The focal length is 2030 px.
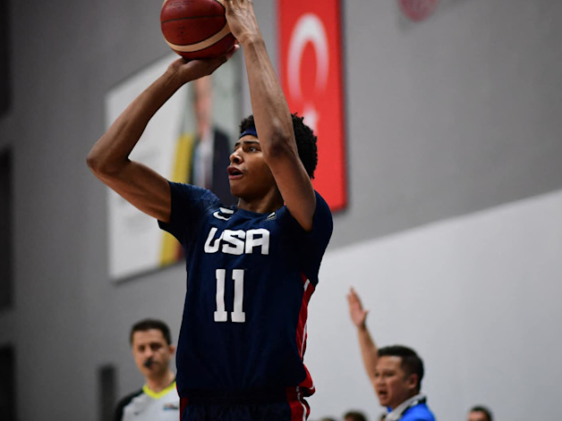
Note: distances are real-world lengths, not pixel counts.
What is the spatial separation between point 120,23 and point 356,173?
10.6 m

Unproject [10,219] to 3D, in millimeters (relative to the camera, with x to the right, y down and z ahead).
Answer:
(-5089, 168, 38064)

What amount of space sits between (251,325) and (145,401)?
6.12 meters

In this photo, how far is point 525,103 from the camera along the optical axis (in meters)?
15.2

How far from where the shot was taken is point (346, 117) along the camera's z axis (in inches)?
758

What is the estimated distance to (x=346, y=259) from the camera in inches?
748

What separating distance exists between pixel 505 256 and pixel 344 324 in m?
3.76

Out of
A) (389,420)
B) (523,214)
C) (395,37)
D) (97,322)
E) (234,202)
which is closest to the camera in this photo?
(389,420)

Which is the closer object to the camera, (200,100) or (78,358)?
(200,100)

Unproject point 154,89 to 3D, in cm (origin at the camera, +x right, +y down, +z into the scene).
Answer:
(-42, -40, 666)

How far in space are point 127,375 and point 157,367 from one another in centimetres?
1496

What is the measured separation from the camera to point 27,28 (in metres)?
35.8

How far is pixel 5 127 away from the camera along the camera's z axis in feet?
121

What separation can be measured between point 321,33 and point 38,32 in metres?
15.4

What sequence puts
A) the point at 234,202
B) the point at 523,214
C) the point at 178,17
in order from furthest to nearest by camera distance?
the point at 234,202 > the point at 523,214 > the point at 178,17

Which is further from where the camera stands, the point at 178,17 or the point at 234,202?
the point at 234,202

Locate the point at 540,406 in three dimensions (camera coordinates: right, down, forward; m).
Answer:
(1.86, 1.41, 14.59)

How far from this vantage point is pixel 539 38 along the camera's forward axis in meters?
15.0

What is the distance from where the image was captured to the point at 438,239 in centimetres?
1682

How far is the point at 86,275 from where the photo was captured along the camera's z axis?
99.9 feet

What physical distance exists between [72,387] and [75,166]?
11.3 ft

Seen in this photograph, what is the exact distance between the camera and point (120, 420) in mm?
12186

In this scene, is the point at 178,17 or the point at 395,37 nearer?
the point at 178,17
